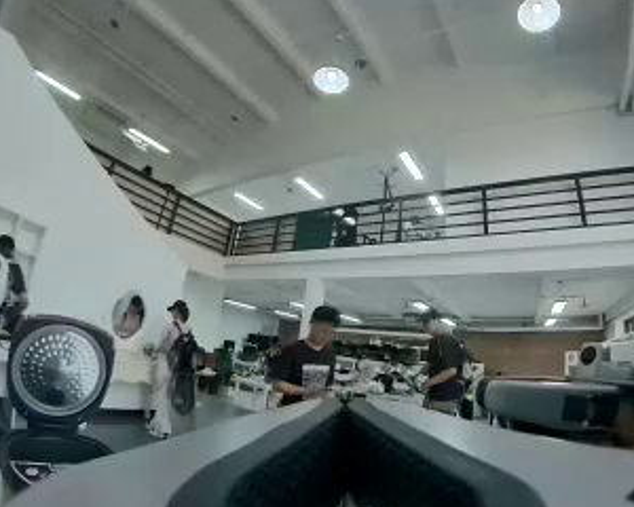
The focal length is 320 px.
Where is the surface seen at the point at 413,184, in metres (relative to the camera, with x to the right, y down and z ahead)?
(2.341, -1.680, 7.463)

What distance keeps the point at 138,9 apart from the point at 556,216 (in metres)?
7.60

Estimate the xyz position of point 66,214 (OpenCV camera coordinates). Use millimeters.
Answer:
(-2781, -412, 3056)

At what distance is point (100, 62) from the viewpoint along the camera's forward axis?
5753 millimetres

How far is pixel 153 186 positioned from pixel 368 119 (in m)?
4.47

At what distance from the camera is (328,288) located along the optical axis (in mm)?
5873

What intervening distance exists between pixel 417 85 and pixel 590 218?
394.0cm

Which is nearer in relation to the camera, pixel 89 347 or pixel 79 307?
pixel 89 347

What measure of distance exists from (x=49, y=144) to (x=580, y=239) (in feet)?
20.77

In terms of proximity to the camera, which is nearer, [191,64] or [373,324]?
[191,64]

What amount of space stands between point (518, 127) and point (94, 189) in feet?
20.27

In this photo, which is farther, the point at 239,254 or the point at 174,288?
the point at 239,254

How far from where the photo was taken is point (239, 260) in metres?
6.54

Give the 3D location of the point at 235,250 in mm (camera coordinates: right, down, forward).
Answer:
(-1839, -67, 7129)

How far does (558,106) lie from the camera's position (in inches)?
160.47

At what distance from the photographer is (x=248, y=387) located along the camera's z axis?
20.054 ft

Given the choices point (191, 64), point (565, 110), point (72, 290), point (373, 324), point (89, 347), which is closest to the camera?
point (89, 347)

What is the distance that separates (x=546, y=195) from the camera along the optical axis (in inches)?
149.10

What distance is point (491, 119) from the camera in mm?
4710

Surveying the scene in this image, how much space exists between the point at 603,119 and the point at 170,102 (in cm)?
880.2

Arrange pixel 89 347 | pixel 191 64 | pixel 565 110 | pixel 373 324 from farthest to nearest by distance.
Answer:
pixel 373 324, pixel 191 64, pixel 565 110, pixel 89 347

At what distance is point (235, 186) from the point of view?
8.99 m

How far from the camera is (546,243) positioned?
348.5cm
